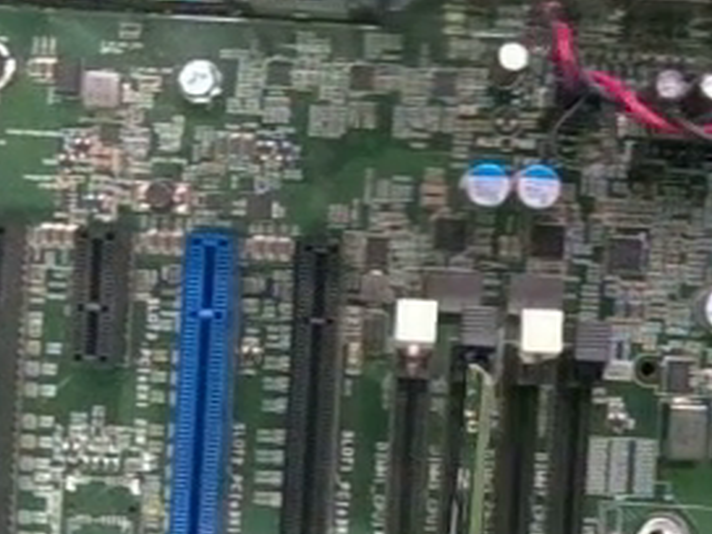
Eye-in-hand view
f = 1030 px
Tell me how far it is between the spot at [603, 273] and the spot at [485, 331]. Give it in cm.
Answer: Estimated: 3.2 cm.
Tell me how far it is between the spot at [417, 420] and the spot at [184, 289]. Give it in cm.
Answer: Estimated: 5.0 cm.
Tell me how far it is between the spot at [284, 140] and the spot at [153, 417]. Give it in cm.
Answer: Estimated: 5.9 cm.
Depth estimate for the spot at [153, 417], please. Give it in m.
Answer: The spot at [153, 417] sits about 0.200 m away.
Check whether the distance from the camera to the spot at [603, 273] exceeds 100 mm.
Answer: yes
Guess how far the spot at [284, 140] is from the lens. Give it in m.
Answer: It's about 0.200 m away.
